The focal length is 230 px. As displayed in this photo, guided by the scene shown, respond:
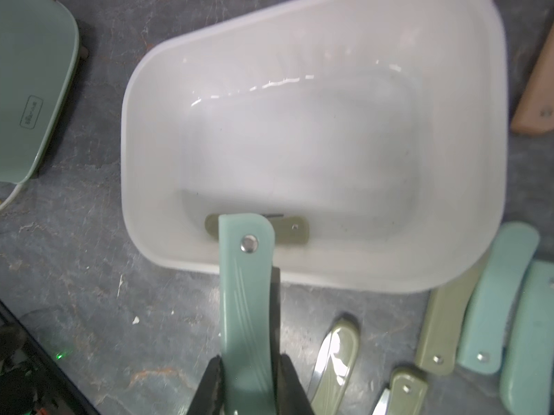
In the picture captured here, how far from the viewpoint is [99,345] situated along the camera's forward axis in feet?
0.890

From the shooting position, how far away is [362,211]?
0.653ft

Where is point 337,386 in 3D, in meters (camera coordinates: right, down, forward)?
(0.049, 0.140, 0.202)

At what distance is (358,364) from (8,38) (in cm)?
44.2

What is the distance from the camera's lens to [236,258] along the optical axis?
0.089 metres

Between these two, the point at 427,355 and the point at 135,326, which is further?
the point at 135,326

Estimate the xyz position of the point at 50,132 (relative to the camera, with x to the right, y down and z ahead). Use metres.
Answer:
(-0.298, -0.092, 0.270)

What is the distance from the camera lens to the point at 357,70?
20.0 cm

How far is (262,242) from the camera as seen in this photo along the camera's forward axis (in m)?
0.090

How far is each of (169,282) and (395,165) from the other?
241 millimetres

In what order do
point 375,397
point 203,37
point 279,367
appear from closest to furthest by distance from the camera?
point 279,367
point 203,37
point 375,397

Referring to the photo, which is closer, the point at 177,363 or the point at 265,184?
the point at 265,184

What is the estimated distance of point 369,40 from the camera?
0.649ft

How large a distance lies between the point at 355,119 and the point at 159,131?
18.0 cm

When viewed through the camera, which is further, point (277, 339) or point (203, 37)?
point (203, 37)

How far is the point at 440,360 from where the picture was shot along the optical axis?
0.180 meters

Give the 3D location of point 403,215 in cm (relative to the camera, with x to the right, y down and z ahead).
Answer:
(9.6, 0.6, 19.3)

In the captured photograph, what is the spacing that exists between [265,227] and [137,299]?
25.0 centimetres

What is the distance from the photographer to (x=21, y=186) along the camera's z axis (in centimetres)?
29.4

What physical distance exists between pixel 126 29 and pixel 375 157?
1.034 feet

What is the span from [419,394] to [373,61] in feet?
0.778

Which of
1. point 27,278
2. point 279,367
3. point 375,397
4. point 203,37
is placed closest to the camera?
point 279,367

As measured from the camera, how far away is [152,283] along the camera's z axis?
0.251 m
